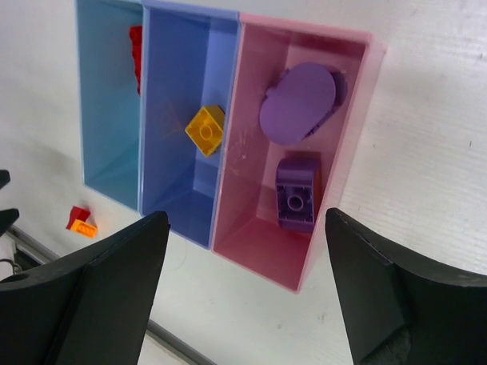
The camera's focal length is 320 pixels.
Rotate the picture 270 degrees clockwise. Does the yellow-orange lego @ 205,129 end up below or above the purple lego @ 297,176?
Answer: Below
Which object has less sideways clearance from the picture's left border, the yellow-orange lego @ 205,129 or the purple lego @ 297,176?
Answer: The yellow-orange lego
